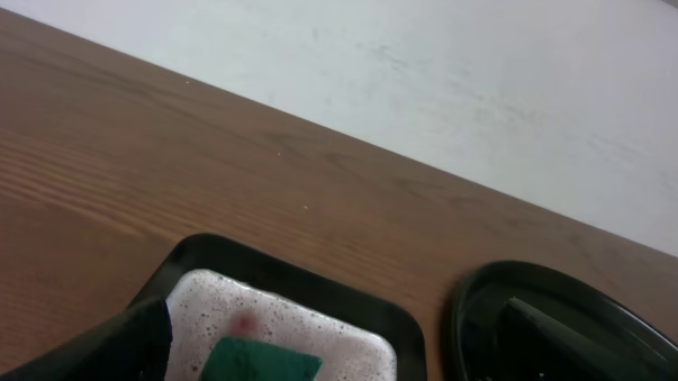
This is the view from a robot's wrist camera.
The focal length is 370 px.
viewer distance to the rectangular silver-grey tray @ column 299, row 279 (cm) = 27
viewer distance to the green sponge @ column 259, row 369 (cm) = 21
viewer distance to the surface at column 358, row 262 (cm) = 36
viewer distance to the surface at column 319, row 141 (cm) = 54
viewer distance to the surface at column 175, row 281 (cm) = 25
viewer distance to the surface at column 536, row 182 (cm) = 66
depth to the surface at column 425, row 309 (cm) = 35
